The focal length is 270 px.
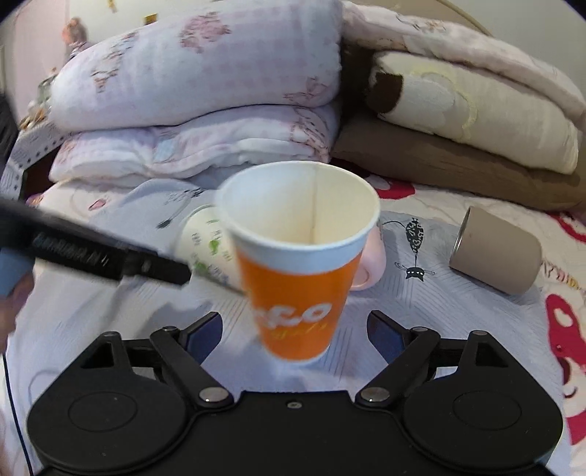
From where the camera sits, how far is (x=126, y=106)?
1.180 feet

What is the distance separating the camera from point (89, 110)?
354 mm

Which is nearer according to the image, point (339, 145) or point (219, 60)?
point (219, 60)

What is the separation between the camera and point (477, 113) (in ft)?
1.152

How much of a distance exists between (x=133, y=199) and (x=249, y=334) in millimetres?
343

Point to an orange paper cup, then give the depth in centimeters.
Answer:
(300, 285), 12.9 centimeters

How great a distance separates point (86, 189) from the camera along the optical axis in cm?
47.3

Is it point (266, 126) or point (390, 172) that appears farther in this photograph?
point (390, 172)

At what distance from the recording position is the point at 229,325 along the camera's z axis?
0.766 feet

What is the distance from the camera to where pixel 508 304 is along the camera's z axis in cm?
23.9

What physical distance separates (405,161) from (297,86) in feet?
0.771

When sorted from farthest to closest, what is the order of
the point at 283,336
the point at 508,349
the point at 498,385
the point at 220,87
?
1. the point at 220,87
2. the point at 508,349
3. the point at 283,336
4. the point at 498,385

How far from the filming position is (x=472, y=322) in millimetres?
227

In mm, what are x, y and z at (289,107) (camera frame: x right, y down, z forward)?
(-9, -241, 398)

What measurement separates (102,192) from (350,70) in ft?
1.953

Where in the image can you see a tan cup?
(498, 248)

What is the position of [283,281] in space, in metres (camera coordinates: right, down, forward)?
(-0.005, 0.012, 0.128)

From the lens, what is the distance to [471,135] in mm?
387

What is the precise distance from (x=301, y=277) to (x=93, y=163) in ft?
1.753
